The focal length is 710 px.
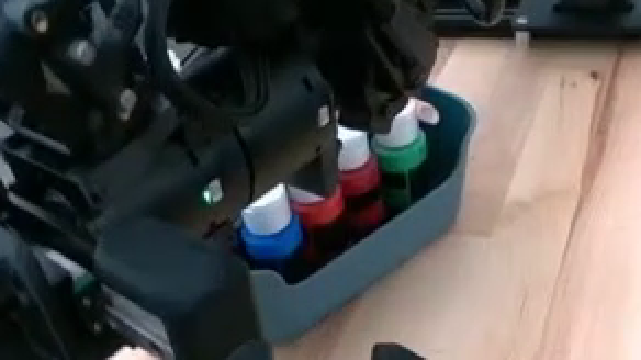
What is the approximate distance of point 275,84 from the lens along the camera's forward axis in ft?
0.87

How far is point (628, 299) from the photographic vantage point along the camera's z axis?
0.42 m

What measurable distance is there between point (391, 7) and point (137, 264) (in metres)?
0.17

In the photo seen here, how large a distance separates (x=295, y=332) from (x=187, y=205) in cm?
21.2

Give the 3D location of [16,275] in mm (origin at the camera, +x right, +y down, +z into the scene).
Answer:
(-84, 26, 187)

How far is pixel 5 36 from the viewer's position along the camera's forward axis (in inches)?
7.27

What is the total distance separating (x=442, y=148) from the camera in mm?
479

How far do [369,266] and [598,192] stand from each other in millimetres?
172

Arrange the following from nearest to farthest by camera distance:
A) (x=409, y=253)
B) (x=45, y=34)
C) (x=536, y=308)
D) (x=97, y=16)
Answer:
(x=45, y=34) → (x=97, y=16) → (x=536, y=308) → (x=409, y=253)

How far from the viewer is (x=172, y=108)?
23.2cm

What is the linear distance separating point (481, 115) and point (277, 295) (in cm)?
27.3

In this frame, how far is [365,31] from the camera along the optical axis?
0.29 m

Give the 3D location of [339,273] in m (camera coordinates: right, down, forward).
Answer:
(0.010, 0.056, 0.422)

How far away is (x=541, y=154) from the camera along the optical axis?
54.1cm

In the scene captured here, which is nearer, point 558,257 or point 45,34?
point 45,34

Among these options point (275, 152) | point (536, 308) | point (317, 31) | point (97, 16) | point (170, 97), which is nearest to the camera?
point (97, 16)

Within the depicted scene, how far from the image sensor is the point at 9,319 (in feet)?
0.65

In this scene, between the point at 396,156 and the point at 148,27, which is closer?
the point at 148,27

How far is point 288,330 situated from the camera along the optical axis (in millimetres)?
424

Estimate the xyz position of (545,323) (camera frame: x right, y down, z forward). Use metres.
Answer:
(0.129, 0.084, 0.415)

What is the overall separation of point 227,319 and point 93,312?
2.09 inches

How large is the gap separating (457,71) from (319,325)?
30.6 centimetres

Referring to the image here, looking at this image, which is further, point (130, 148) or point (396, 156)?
point (396, 156)
